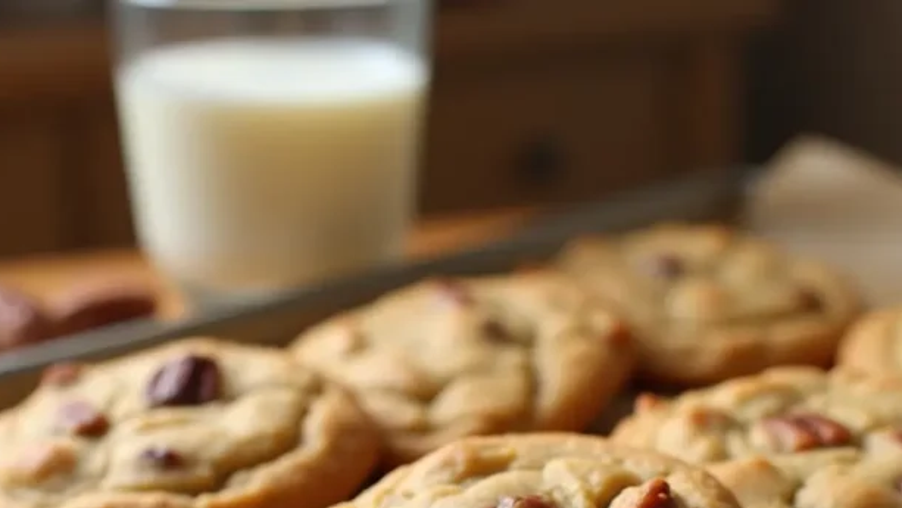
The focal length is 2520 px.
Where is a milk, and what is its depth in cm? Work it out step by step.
Pixel: (271, 156)
Edges: (130, 170), (417, 145)
Span in pixels = sqrt((417 - 130)**2 + (170 - 145)**2) = 288 px
True span ~ 7.5 cm
Depth = focal length * true span / span in pixels = 2520 * 7.5 / 288 = 65.6 cm
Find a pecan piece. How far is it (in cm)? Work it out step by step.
Pixel: (97, 307)
Edges: (46, 315), (152, 296)
Span in pixels = sqrt((152 - 46)**2 + (315 - 296)**2) = 108 px
True span ~ 2.8 cm
Depth = focal length * true span / span in pixels = 2520 * 2.8 / 108 = 65.3 cm
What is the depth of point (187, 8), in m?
0.647
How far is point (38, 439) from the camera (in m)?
0.539
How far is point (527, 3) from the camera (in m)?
0.973
